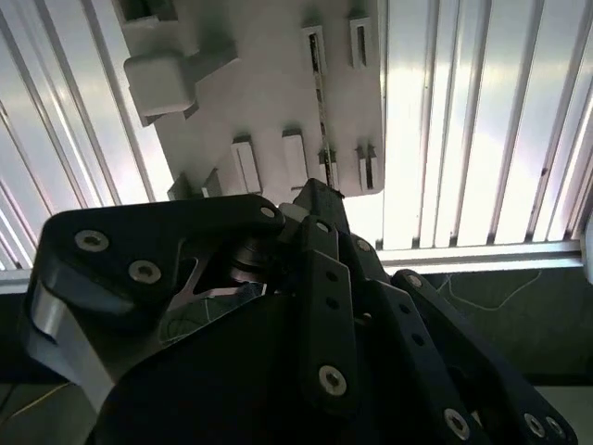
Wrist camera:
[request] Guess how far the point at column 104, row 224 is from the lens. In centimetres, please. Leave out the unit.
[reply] 8.1
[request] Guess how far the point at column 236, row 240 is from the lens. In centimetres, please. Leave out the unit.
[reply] 10.9
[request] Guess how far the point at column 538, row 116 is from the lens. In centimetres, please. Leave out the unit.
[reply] 32.5
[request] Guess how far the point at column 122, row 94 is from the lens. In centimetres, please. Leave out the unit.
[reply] 33.3
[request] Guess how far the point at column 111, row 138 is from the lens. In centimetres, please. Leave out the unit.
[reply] 35.5
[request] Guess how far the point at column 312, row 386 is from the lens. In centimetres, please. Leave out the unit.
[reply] 6.3
